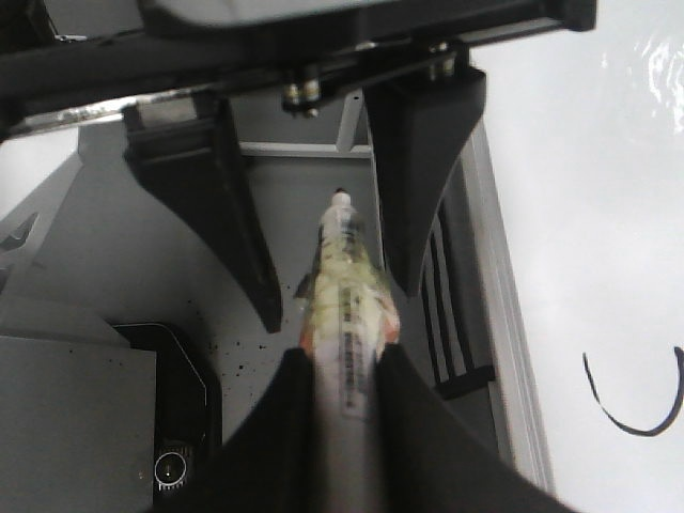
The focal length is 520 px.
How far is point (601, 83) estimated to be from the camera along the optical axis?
0.947 ft

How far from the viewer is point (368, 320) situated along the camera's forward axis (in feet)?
0.391

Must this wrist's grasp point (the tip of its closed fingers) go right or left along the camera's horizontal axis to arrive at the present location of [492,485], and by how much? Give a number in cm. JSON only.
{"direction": "right", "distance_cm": 1.7}

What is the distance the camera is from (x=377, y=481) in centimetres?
8.7

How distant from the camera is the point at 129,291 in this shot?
1120 millimetres

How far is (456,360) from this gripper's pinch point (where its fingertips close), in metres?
0.345

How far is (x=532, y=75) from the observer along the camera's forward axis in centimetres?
32.1

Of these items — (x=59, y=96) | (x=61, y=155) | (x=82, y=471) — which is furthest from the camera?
(x=82, y=471)

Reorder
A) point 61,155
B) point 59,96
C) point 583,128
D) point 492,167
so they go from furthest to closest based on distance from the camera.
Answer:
point 61,155, point 492,167, point 583,128, point 59,96

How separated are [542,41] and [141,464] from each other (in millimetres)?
744

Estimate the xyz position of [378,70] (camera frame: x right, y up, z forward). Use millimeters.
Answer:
(8, 43, 129)

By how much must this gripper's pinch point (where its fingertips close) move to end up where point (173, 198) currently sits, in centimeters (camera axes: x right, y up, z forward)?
(-4.1, 4.3, 0.7)

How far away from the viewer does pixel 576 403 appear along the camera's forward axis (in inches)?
10.25

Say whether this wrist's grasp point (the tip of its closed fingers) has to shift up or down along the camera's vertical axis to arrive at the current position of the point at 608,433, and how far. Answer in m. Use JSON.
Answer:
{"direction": "down", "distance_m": 0.056}

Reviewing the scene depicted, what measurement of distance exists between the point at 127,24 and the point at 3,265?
1.285ft

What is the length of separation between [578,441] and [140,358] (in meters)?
0.683

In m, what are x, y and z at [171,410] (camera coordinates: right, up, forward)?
(-0.289, -0.274, 0.871)

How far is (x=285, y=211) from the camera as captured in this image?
1.215 meters

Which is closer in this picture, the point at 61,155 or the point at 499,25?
the point at 499,25

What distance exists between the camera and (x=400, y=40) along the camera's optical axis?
0.126 metres

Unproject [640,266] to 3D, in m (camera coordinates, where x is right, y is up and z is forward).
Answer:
(0.141, -0.010, 0.254)

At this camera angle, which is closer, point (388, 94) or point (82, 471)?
point (388, 94)

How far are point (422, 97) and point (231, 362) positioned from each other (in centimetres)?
102.5

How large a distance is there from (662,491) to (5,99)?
0.275 meters

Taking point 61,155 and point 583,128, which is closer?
point 583,128

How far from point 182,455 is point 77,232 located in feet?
1.970

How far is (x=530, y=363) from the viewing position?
28.0cm
